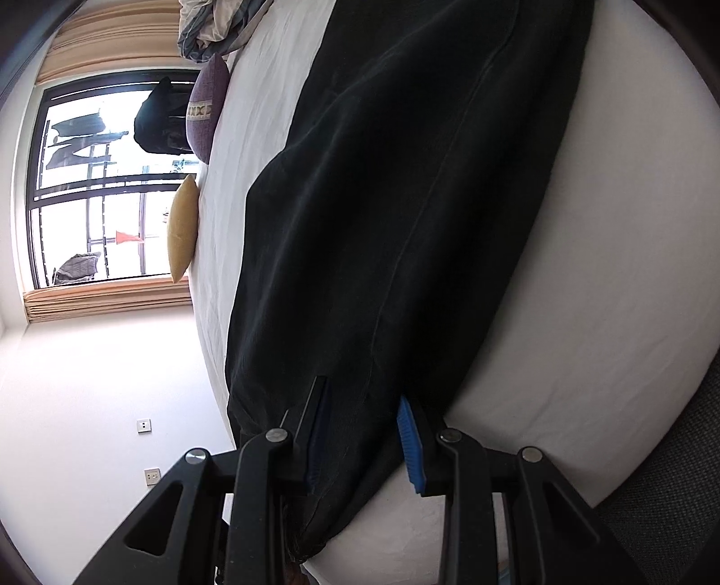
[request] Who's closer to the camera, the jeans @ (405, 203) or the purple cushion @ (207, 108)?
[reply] The jeans.
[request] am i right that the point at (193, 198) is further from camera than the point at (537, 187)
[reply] Yes.
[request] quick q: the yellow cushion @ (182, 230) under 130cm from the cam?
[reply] Yes.
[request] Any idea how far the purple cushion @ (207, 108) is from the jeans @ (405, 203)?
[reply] 94.5cm.
